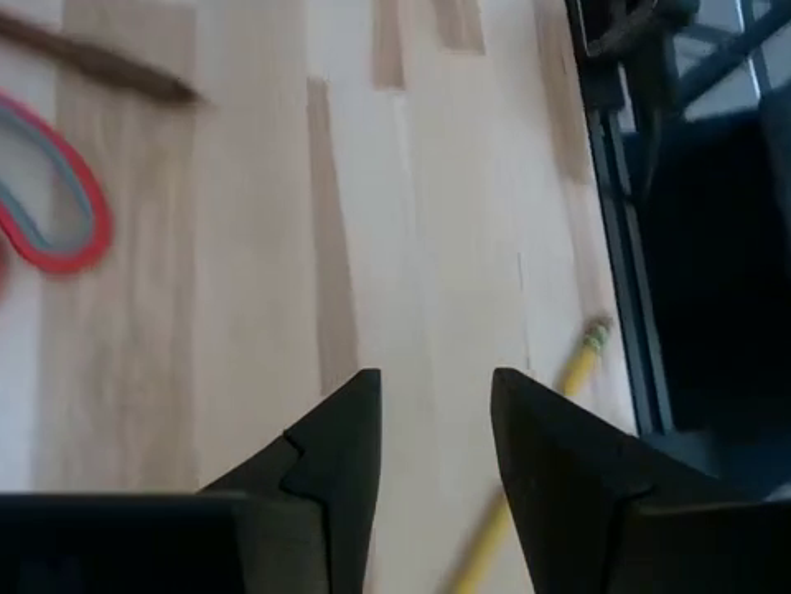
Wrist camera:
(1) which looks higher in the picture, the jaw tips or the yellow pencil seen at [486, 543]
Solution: In the picture, the jaw tips appear higher than the yellow pencil seen at [486, 543].
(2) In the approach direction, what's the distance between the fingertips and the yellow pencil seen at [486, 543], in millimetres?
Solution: That'd be 61 mm.
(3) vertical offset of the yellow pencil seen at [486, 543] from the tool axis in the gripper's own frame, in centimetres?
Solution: You'd move 9.9 cm down.
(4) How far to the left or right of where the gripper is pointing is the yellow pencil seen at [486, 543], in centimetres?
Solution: 2.5 cm to the right, approximately.
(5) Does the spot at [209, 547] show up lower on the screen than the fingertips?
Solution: Yes.
